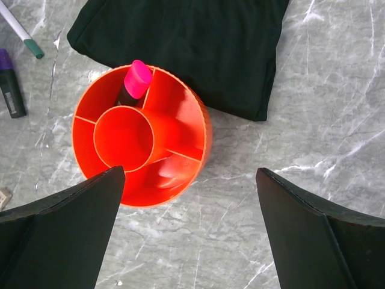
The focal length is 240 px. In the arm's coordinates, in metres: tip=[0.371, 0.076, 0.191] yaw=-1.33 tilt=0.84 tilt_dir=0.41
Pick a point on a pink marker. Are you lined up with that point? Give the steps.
Pink marker: at (135, 81)
Spot straight below the gripper: (219, 150)
Error right in the picture ≈ -0.067 m
Error up in the picture ≈ 0.073 m
Picture right, in the arm's axes = (cos(yaw), sin(yaw)) = (cos(-1.33), sin(-1.33)) = (0.238, -0.971)
Picture up, in the arm's axes = (-sin(yaw), cos(yaw)) = (0.971, 0.238)
Move = error right * picture right + error up * picture up = -0.067 * (0.238, -0.971) + 0.073 * (0.971, 0.238) = (0.055, 0.082) m
Goal = tip + move = (0.371, 0.076) + (0.055, 0.082) = (0.426, 0.158) m
Length of the move = sqrt(0.055^2 + 0.082^2) = 0.099 m
Lined up (within 0.02 m)? 0.099 >= 0.02, so no
